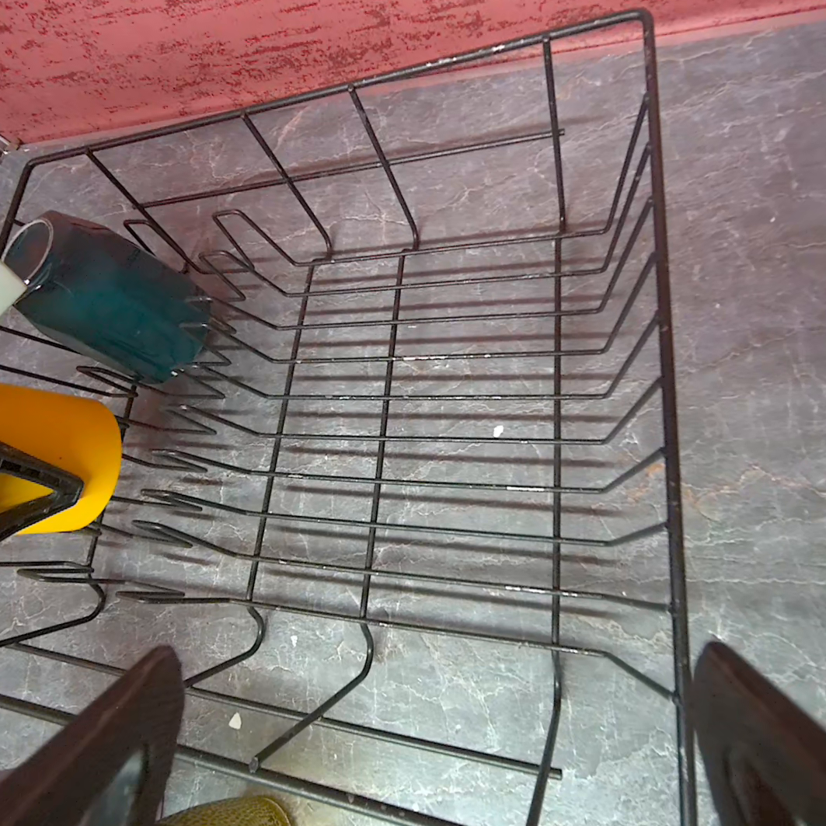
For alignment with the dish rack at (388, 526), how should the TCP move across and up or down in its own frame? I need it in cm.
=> left: 2.8 cm / down: 13.8 cm
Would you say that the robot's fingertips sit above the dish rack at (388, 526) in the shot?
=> no
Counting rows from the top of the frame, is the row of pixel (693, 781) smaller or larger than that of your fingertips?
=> larger
